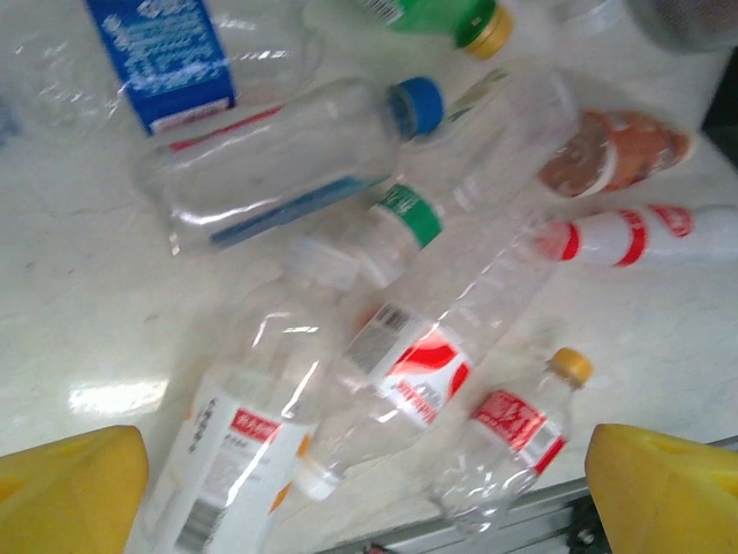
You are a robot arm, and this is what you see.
Between the blue-cap bottle at 288,162 and the red-label bottle at 421,369, which is nearer the lens? Return JSON. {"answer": "blue-cap bottle"}
How much distance separates the camera from the point at 232,111? (Unit: centimeters) Return JSON. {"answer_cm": 20.9}
Estimate the camera's range to the point at 200,146. (Unit: centimeters) Return JSON. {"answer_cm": 19.0}
Seen from the camera, which is farther off, the point at 695,387 or the point at 313,275? Return JSON. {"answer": "point at 695,387"}
What distance is the point at 436,171 from the camera at? (Unit: centimeters) Return JSON. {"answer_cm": 24.9}
Estimate the camera's range to the point at 299,38. (Unit: centimeters) Return JSON. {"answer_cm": 20.7}
